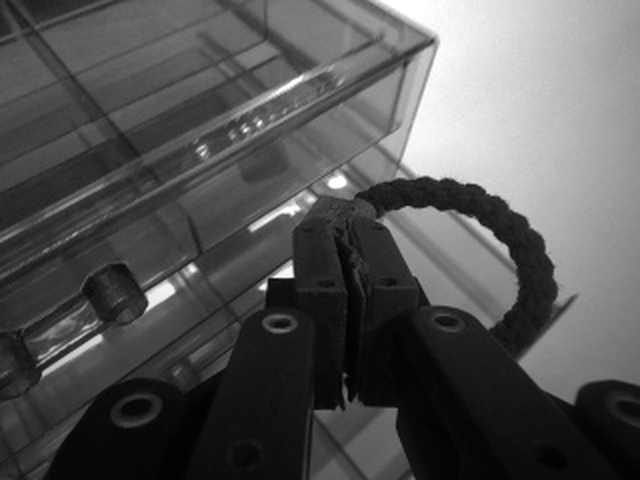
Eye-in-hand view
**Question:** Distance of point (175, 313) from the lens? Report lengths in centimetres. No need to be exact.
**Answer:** 18 cm

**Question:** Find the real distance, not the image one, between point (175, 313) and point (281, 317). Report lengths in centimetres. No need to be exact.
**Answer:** 12 cm

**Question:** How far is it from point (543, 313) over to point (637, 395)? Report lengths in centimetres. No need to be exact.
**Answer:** 3 cm

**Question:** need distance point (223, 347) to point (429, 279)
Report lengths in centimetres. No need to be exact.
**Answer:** 10 cm

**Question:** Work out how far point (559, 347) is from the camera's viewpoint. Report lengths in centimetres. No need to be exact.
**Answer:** 19 cm

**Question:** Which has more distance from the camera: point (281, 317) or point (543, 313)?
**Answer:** point (543, 313)

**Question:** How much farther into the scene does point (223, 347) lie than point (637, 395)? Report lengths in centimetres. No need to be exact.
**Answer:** 11 cm

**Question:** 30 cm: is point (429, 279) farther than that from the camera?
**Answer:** no

